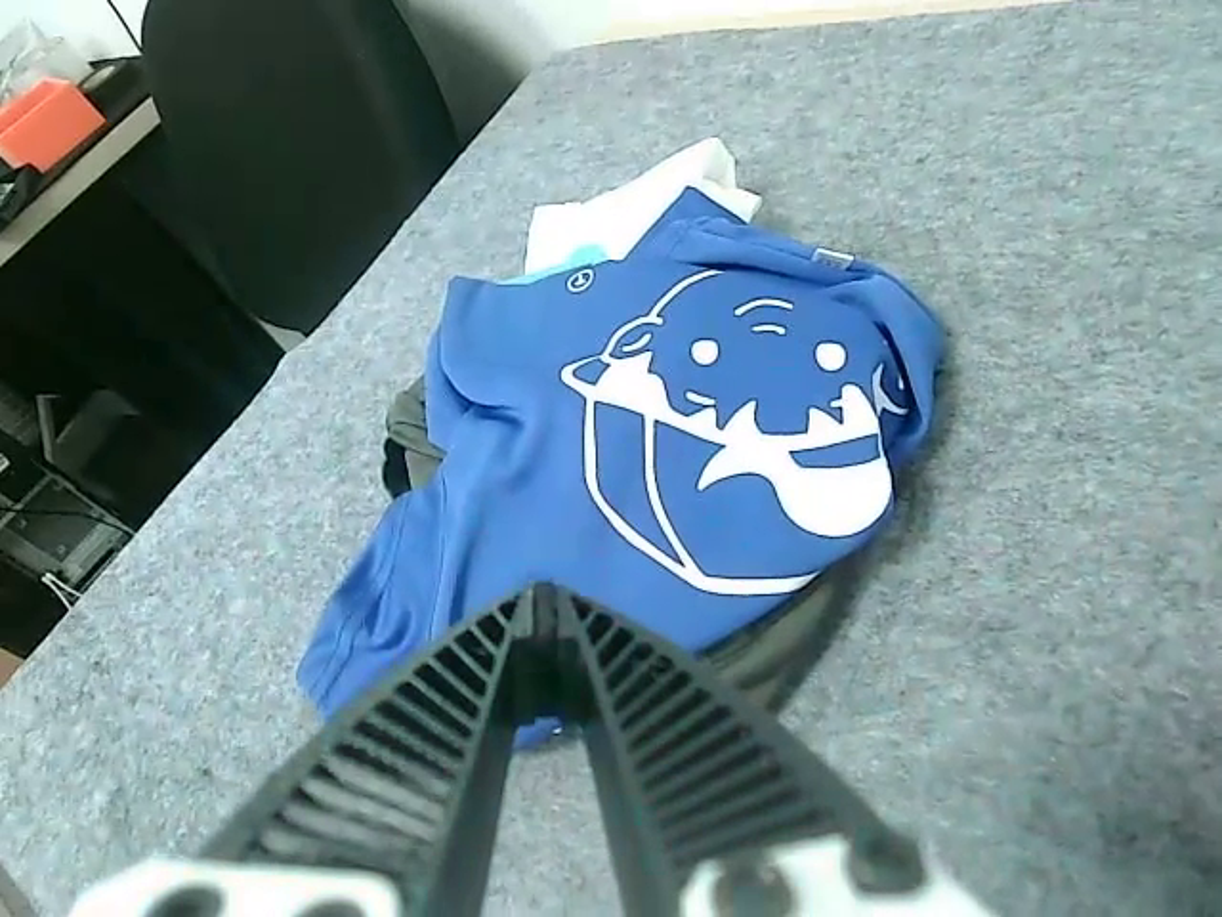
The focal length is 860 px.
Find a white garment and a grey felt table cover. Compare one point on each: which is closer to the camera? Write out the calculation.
White garment: at (608, 220), depth ≈ 41.8 cm
Grey felt table cover: at (1016, 692), depth ≈ 25.8 cm
Comparison: 25.8 < 41.8
Closer to the camera: grey felt table cover
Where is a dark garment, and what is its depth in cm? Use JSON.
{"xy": [766, 660], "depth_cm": 27.6}
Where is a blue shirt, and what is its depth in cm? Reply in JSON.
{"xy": [676, 425], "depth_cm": 29.4}
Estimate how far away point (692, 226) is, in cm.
35.8
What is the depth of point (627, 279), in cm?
34.8
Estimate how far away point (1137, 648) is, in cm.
25.4
